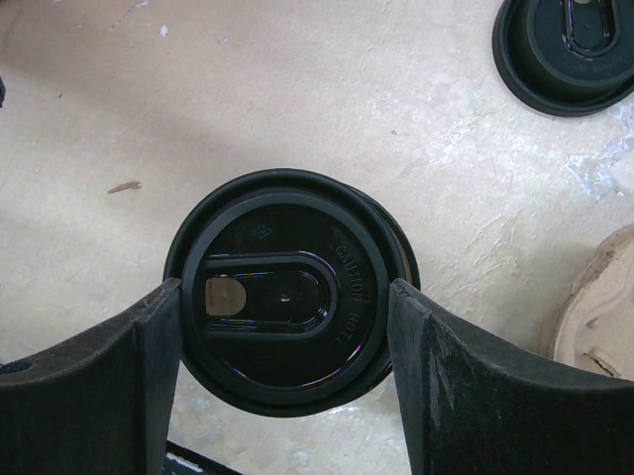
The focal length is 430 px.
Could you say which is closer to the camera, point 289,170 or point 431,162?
point 289,170

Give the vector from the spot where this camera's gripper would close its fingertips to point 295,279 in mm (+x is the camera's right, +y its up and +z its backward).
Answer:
(3, 3, 3)

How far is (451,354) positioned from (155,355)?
7.2 centimetres

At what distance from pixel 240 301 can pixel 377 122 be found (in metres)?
0.157

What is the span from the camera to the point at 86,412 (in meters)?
0.072

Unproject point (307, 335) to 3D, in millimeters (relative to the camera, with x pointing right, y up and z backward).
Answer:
(-3, -33, -143)

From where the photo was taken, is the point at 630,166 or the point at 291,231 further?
the point at 630,166

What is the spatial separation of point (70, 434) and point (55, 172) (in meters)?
0.238

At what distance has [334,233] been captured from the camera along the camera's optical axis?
146 mm

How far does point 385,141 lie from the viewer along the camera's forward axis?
258mm

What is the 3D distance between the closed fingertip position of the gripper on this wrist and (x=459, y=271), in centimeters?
14.4

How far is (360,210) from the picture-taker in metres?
0.151

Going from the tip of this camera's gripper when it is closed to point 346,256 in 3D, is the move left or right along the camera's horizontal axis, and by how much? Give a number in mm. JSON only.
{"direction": "right", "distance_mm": 20}

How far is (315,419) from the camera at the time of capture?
0.257m

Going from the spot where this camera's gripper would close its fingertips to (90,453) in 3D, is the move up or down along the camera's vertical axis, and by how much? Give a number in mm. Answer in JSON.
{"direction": "down", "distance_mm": 21}

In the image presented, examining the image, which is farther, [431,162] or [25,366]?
[431,162]

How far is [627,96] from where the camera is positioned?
259mm

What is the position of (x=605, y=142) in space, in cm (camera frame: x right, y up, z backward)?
(16.7, 5.5, -25.9)

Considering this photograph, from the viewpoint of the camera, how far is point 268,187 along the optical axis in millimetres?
150

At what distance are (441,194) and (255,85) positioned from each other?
129 millimetres

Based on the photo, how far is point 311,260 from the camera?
144mm

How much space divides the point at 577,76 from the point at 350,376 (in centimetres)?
20.9

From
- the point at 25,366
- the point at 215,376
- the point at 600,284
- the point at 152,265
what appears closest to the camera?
the point at 25,366

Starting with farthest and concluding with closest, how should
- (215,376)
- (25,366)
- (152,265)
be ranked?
(152,265) → (215,376) → (25,366)

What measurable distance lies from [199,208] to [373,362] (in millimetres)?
81

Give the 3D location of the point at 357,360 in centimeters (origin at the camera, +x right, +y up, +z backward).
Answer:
(1.3, -4.1, -14.4)

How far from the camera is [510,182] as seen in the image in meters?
0.259
